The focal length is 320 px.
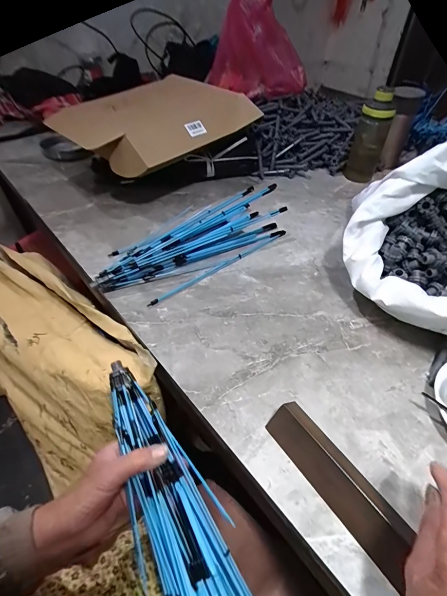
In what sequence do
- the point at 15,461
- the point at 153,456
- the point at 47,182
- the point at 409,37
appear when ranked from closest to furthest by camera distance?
the point at 153,456
the point at 47,182
the point at 15,461
the point at 409,37

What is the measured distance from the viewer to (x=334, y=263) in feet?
1.92

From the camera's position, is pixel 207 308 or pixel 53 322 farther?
pixel 53 322

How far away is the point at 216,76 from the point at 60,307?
2.711 feet

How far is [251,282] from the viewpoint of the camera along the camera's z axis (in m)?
0.55

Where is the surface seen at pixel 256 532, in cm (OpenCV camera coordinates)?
(4.5, 31.4, 42.5)

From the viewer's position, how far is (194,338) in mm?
463

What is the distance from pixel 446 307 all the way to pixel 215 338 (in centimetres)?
30.0

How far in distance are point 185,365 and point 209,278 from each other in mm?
176

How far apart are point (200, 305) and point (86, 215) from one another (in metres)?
0.38

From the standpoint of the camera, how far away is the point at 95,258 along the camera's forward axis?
0.59 m

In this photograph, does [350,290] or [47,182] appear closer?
[350,290]

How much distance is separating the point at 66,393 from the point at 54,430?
129 millimetres

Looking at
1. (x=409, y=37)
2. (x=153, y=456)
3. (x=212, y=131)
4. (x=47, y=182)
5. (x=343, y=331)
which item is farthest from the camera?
(x=409, y=37)

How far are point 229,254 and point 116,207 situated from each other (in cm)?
31.8

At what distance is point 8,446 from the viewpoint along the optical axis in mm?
1347

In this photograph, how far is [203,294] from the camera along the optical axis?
0.53 meters

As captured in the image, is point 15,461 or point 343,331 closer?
point 343,331

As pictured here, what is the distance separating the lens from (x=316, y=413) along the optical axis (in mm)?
385

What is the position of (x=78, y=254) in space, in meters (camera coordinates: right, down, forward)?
(-0.273, -0.082, 0.614)

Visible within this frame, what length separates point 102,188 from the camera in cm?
79.1

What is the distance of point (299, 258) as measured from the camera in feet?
1.96

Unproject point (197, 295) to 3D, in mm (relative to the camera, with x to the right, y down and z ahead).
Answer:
(-41, -3, 524)
